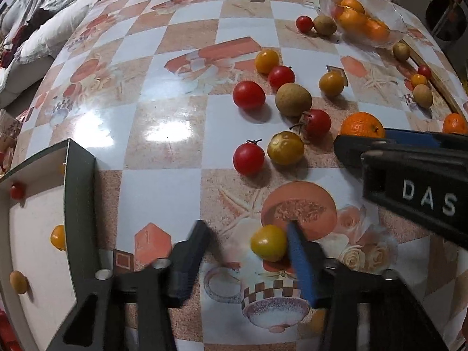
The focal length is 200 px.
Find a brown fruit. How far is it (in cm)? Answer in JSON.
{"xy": [293, 98], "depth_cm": 13.0}
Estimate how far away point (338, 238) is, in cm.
12.3
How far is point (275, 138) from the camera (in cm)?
12.5
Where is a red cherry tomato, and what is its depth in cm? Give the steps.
Location: (249, 157)
Edge pixels: (247, 140), (250, 175)
Size in pixels = √((250 − 247)² + (175 − 140)²) = 35 px
Physical size ≈ 2.2 cm
Depth = focal length × physical size / size in pixels = 200 × 2.2 / 35 = 12.6 cm
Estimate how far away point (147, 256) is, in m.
0.118
